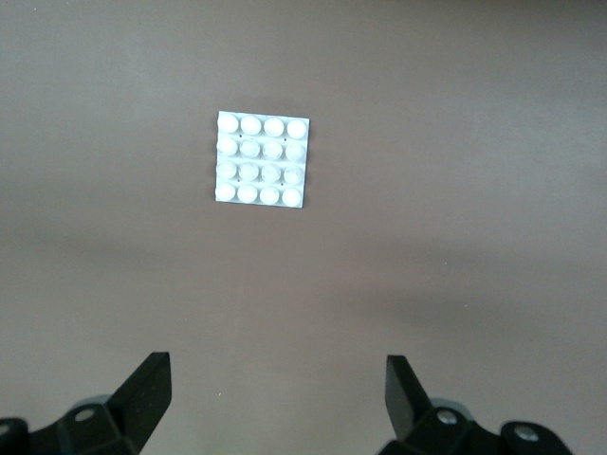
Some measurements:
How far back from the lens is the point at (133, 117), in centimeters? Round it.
That's 52cm.
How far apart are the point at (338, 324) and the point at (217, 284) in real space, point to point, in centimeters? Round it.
My estimate is 20cm.
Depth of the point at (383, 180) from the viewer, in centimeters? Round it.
The depth is 53cm.
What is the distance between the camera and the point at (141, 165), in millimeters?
531mm or so.
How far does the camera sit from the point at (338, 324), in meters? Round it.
Depth: 0.58m.
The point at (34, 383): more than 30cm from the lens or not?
yes
